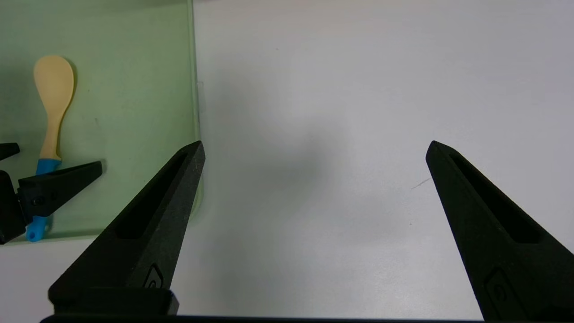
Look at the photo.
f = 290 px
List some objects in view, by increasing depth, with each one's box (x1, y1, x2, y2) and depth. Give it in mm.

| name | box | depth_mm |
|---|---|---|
| green tray | [0, 0, 200, 240] | 288 |
| wooden spoon | [26, 56, 74, 242] | 288 |

